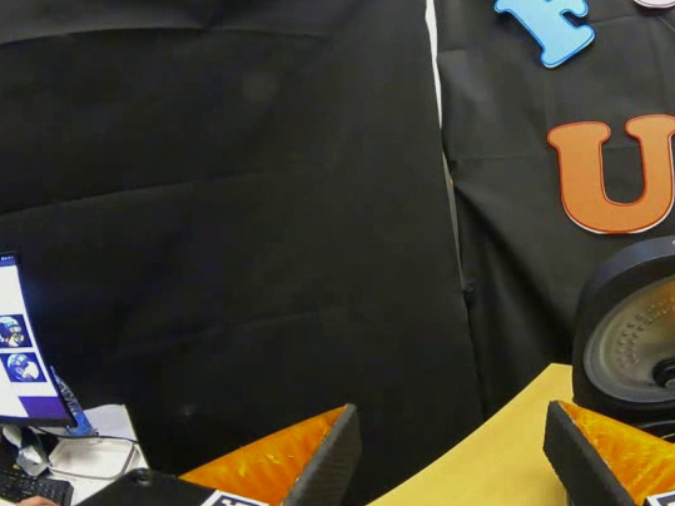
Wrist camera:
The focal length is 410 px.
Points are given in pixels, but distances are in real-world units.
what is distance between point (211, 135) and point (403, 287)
0.586 m
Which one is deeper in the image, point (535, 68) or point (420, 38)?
point (420, 38)
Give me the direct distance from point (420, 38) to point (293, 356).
0.964 m
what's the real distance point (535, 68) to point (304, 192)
0.648 m
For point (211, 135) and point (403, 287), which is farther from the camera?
point (403, 287)
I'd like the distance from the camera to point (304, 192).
0.838 m
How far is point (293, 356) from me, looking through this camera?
0.843 m
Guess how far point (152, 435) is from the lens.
0.704 m
